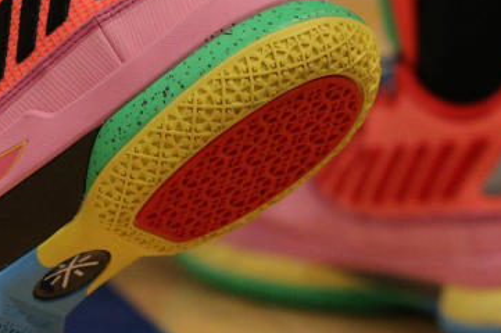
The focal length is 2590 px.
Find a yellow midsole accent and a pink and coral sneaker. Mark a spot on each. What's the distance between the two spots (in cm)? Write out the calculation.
Yellow midsole accent: at (203, 128), depth: about 86.6 cm
Pink and coral sneaker: at (21, 168), depth: about 90.1 cm
Offset in the image plane: about 6.4 cm
Depth offset = 90.1 - 86.6 = 3.5 cm
Straight-line distance = sqrt(offset in the image plane^2 + depth offset^2) = sqrt(6.4^2 + 3.5^2) = 7.3 cm
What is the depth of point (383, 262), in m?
1.245
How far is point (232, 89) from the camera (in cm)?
86.1
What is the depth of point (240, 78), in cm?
86.0
